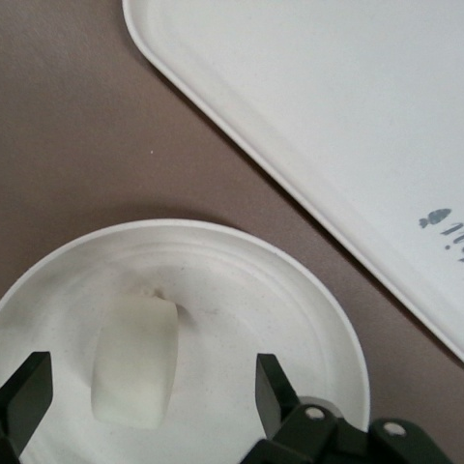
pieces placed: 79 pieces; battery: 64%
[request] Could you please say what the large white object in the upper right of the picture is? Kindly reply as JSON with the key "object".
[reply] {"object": "tray"}
[request] In the wrist-mounted camera's picture, how far above or below the tool's aim does the tray seen at x=367, y=127 appear in cm?
[reply] 11.3 centimetres up
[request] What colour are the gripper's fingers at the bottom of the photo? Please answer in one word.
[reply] Black
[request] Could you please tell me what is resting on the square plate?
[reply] The plate is actually round, and a pale, smooth, oblong piece is resting on it.
[request] The tray seen at x=367, y=127, left of the hand or right of it?
[reply] right
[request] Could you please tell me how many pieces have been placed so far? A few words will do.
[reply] 79 pieces
[request] What is the remaining forward travel for the fingers to reach the tray seen at x=367, y=127 in cm?
[reply] 2.6 centimetres
